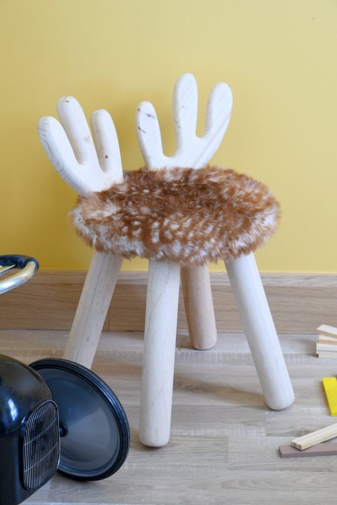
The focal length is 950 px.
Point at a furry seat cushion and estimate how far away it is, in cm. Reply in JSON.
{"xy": [178, 215], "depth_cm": 142.2}
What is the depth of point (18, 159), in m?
1.79
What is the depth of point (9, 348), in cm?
178.2
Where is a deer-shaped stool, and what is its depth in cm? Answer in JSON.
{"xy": [168, 238], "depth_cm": 139.2}
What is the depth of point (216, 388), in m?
1.63
